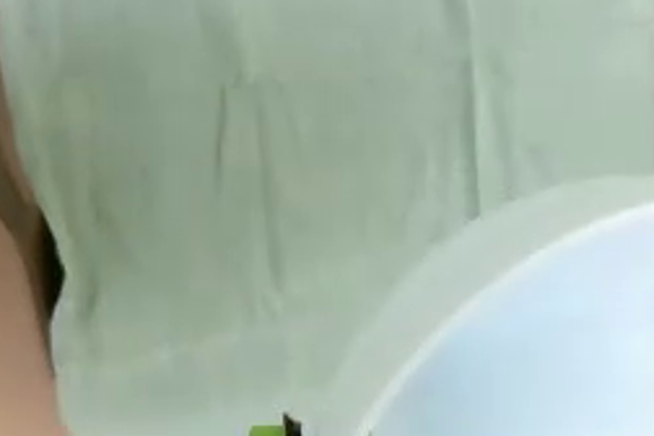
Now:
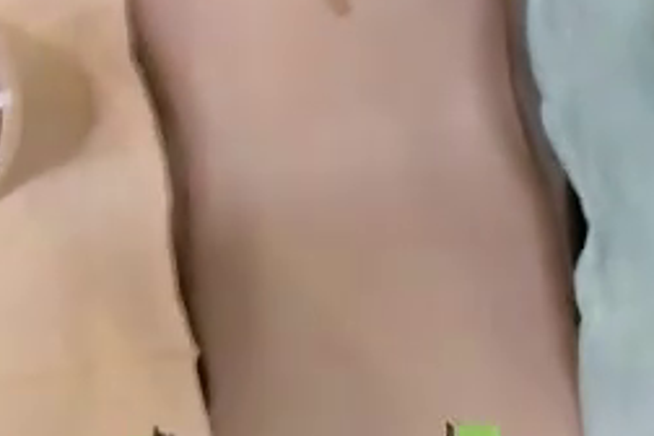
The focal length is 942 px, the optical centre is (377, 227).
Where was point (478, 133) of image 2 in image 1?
out of view
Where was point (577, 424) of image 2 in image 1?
out of view
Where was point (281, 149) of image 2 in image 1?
out of view
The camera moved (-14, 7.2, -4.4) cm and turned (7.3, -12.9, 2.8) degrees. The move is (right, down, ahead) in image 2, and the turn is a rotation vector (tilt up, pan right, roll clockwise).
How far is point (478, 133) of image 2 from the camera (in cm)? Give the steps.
In image 1: out of view, so can't triangulate
Estimated depth ≈ 45.1 cm
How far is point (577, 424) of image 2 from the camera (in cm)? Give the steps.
In image 1: out of view, so can't triangulate
Estimated depth ≈ 47.6 cm
